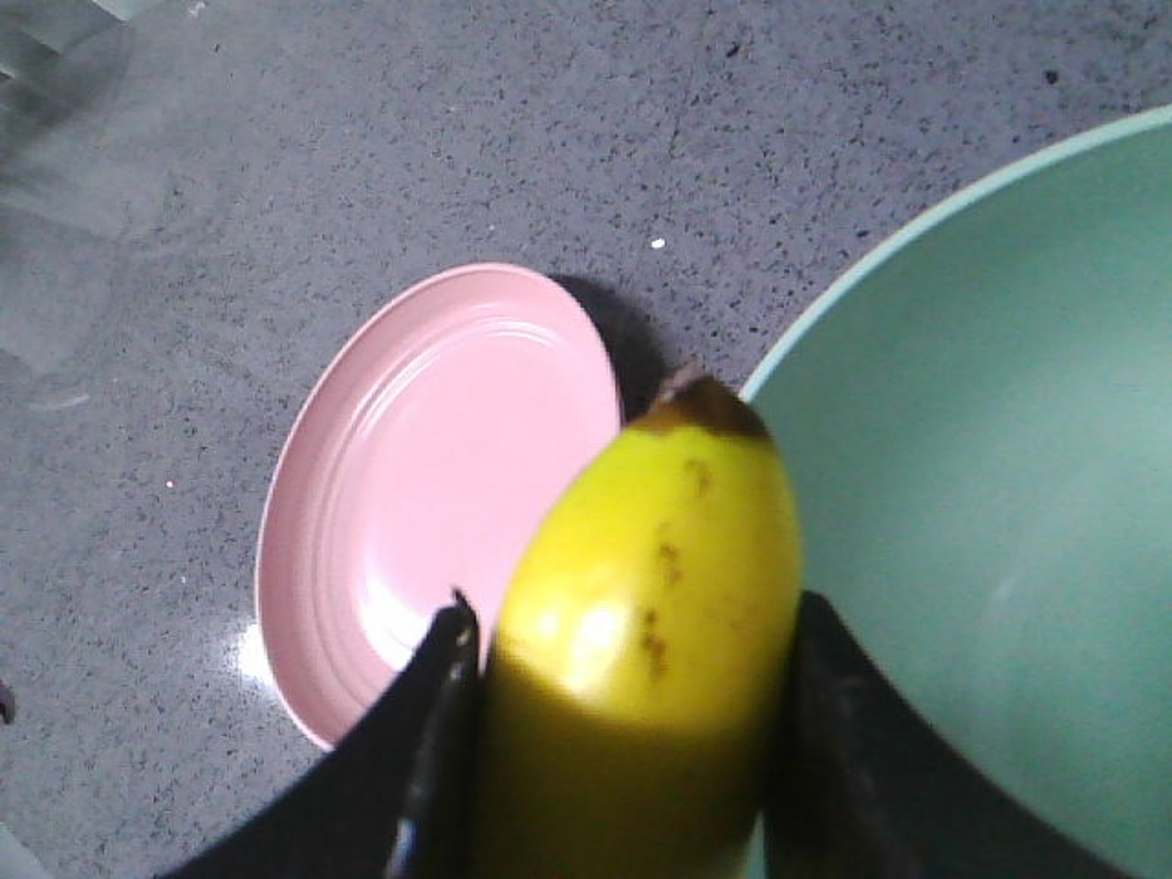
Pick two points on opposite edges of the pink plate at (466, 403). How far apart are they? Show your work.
Real span ≈ 19.0 cm
Opposite edges: (282, 694), (548, 280)
Span in the image = sqrt((548 - 282)^2 + (694 - 280)^2) = 492 px
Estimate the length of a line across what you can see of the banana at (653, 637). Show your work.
Real span ≈ 3.1 cm
Opposite edges: (500, 611), (785, 661)
Span in the image = sqrt((785 - 500)^2 + (661 - 611)^2) = 289 px
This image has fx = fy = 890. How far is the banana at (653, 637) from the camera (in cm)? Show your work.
Depth = focal length * real span / span in the image = 890 * 3.1 / 289 = 9.5 cm
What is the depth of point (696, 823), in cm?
8.9
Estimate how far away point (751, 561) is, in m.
0.095
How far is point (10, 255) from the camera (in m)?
0.871
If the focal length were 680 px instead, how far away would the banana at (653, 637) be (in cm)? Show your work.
Depth = focal length * real span / span in the image = 680 * 3.1 / 289 = 7.3 cm
